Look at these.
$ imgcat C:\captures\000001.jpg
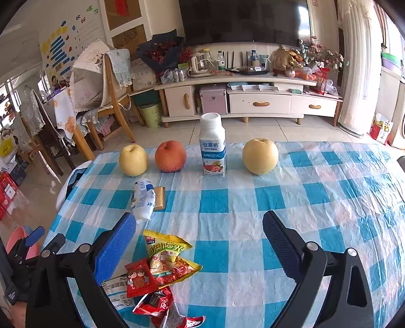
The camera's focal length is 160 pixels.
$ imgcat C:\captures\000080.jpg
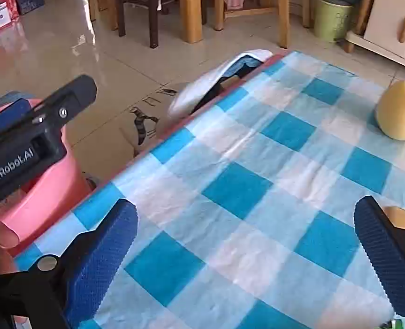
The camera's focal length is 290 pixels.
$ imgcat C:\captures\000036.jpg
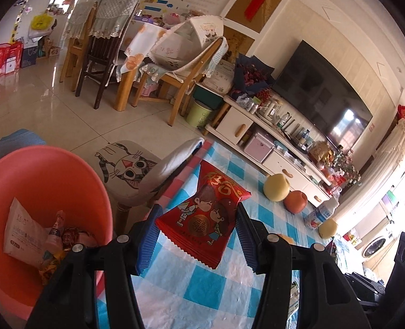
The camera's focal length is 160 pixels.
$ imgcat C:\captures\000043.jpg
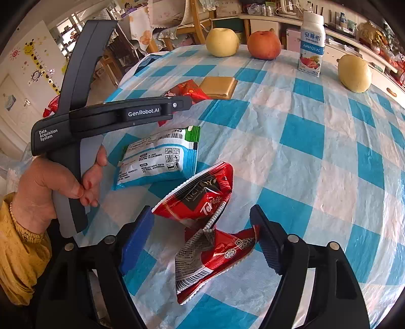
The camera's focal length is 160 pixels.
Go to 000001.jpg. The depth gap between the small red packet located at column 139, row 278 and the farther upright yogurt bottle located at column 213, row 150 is 5.4 in.
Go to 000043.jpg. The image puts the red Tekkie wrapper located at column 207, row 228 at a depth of 3.9 in.
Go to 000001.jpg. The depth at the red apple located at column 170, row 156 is 14.2 in.
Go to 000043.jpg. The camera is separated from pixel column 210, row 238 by 3.6 in.
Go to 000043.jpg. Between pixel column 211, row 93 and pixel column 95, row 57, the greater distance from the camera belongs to pixel column 211, row 93.
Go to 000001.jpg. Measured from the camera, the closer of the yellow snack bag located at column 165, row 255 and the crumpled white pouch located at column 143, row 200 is the yellow snack bag.
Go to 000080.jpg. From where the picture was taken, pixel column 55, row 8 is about 87.6 in away.
